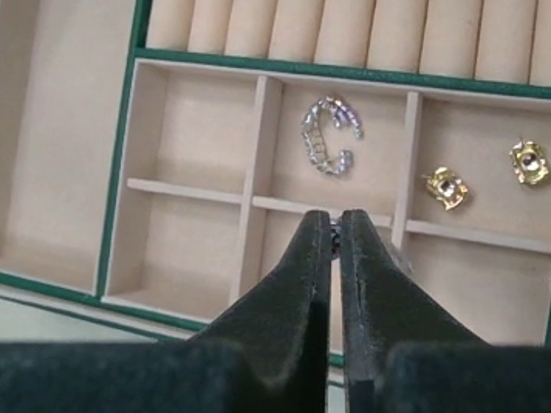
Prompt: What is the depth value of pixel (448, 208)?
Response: ~0.202 m.

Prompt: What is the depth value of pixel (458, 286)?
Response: ~0.205 m.

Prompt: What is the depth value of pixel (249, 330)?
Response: ~0.083 m.

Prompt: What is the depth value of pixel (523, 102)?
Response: ~0.183 m.

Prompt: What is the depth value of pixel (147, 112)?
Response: ~0.235 m.

